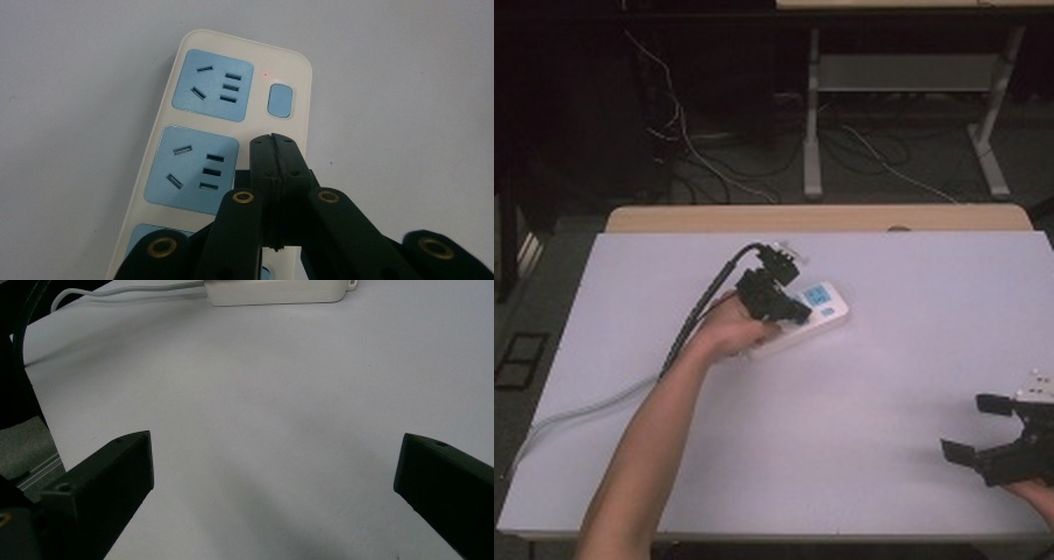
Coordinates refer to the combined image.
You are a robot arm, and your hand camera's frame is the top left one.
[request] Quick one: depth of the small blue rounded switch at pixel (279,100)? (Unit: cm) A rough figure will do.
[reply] About 12 cm.
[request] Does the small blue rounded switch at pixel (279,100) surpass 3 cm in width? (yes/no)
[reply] No.
